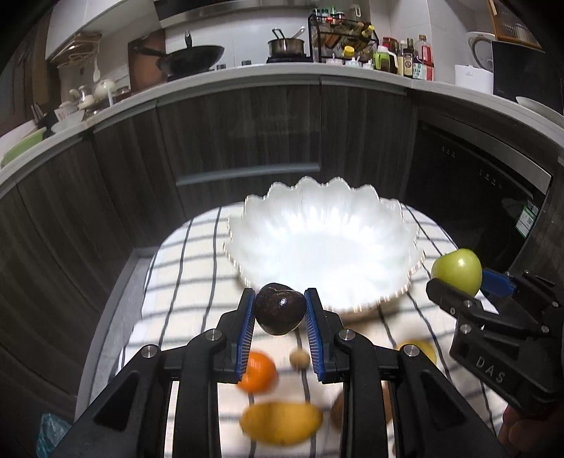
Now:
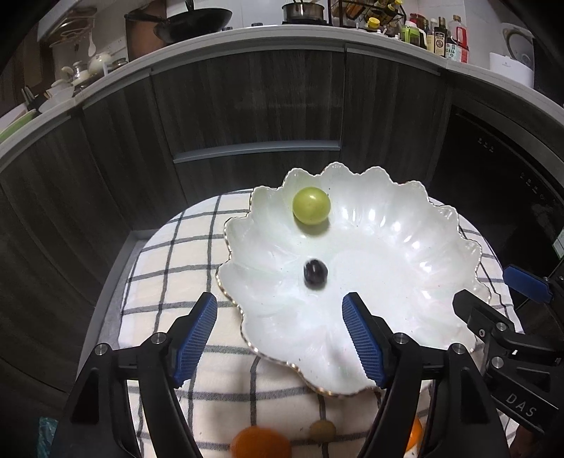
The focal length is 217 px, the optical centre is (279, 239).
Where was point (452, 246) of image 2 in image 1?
[397, 229]
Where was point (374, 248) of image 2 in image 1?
[337, 238]
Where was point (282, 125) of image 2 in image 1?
[269, 151]
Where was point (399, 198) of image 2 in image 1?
[356, 200]
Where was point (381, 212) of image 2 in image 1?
[343, 212]
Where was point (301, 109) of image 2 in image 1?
[285, 136]
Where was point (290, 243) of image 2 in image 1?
[275, 237]
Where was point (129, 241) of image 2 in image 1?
[132, 258]
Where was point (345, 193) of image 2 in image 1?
[314, 200]
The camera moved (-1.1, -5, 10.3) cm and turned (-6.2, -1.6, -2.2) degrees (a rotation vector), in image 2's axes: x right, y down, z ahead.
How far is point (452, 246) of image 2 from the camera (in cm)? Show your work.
Same point in image 1: (397, 229)
Lens distortion: too large to triangulate
Depth by eye ≈ 20.4 cm
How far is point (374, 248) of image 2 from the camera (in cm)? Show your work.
Same point in image 1: (337, 238)
Lens distortion: too large to triangulate
Depth by eye ≈ 26.7 cm
